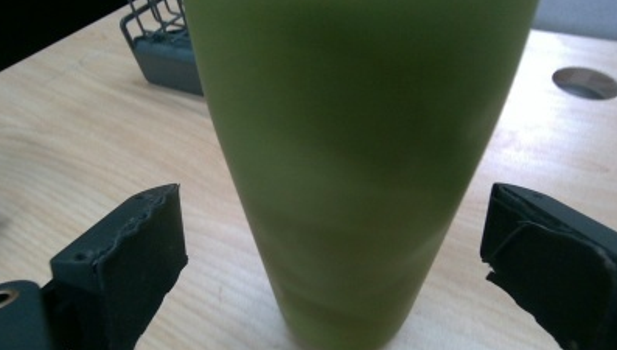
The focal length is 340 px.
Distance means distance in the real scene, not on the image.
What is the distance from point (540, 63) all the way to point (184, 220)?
34.0 centimetres

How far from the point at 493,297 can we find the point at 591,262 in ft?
0.446

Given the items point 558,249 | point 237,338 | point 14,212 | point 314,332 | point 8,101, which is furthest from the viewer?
point 8,101

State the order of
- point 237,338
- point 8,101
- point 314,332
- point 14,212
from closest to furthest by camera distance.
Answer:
point 314,332 < point 237,338 < point 14,212 < point 8,101

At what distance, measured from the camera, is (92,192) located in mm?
247

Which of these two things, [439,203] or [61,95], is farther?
[61,95]

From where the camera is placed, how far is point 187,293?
0.191 meters

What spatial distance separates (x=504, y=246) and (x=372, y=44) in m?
0.060

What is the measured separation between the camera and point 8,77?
0.366m

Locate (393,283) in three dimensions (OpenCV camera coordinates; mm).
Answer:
(29, 37, 114)

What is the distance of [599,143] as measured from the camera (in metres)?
0.245

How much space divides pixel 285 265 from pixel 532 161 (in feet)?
0.698

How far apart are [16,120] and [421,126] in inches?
15.29

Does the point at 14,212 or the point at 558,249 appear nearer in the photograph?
the point at 558,249

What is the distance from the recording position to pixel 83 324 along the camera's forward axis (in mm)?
60

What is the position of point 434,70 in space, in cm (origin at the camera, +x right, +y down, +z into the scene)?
(2.1, -1.8, 5.7)

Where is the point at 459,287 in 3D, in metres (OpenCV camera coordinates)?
(0.082, 0.061, 0.184)

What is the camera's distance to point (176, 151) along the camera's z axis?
0.269 metres

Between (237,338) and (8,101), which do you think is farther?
(8,101)

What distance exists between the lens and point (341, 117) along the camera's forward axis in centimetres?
6.3

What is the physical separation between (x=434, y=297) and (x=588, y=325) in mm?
125

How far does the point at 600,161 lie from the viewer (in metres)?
0.234

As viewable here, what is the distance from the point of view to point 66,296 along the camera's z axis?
59 mm
